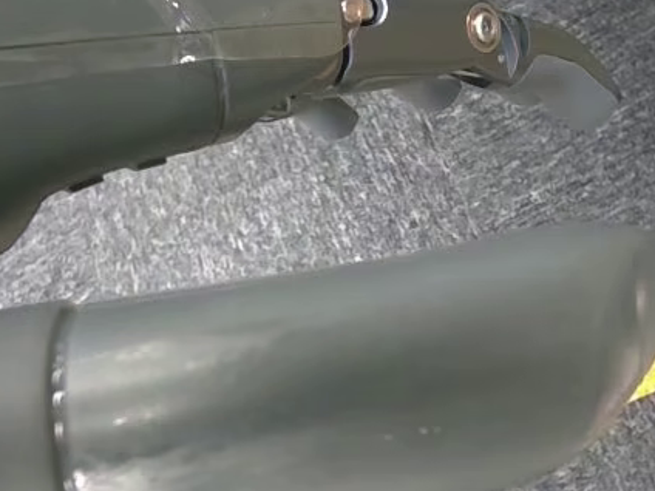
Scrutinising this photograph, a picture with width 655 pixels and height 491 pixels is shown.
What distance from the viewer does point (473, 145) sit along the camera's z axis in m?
0.63

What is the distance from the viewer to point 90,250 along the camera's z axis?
0.79 metres

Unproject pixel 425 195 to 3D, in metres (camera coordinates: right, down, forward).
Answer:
(0.096, -0.048, 0.636)

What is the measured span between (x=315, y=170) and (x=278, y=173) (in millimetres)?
42

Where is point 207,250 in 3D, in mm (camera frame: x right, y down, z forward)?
(-122, 6, 726)

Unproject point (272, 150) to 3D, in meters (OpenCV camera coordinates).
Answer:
(-0.055, -0.100, 0.724)

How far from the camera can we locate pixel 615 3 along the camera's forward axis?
60.7 centimetres

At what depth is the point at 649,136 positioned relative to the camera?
0.56 meters

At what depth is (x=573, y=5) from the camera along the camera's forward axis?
0.62 meters

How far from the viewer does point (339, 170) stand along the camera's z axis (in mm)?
685

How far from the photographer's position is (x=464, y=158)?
630mm

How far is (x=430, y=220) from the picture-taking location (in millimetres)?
628

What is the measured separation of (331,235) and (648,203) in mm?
299

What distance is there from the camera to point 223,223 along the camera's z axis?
2.382 ft

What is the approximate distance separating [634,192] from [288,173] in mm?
344
